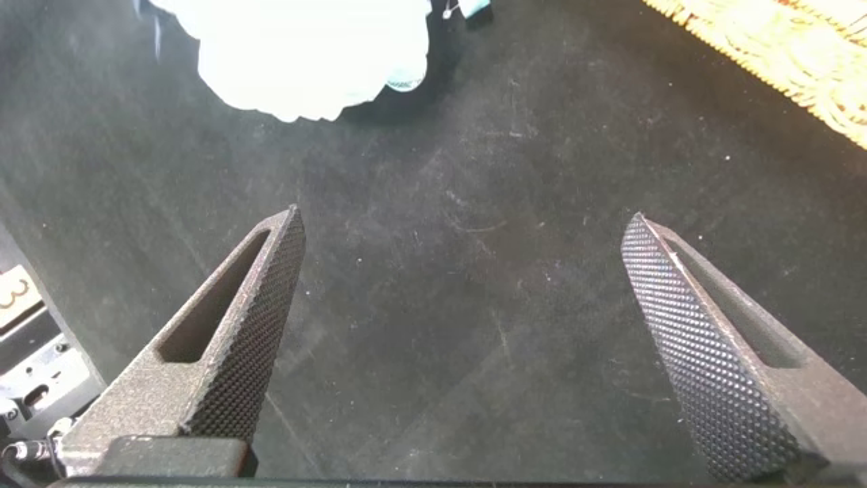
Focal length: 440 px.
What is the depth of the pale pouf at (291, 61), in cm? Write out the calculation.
Actual span ≈ 12.5 cm
Edge pixels: (198, 61), (427, 61)
Apparent span = 427 - 198 = 229 px
Distance from the camera = focal length * actual span / apparent span = 440 * 12.5 / 229 = 24.0 cm
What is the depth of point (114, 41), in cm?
36.6
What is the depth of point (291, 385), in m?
0.299
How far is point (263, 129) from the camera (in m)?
0.311
